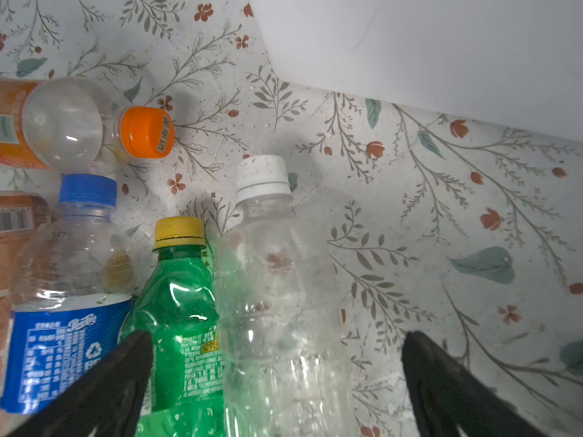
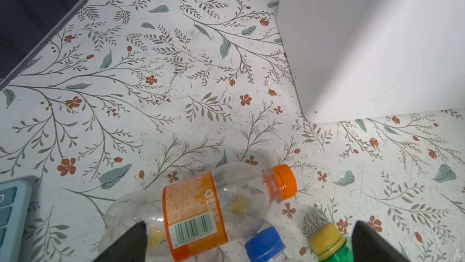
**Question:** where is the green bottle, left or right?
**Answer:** right

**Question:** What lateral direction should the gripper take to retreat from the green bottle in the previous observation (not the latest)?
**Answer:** right

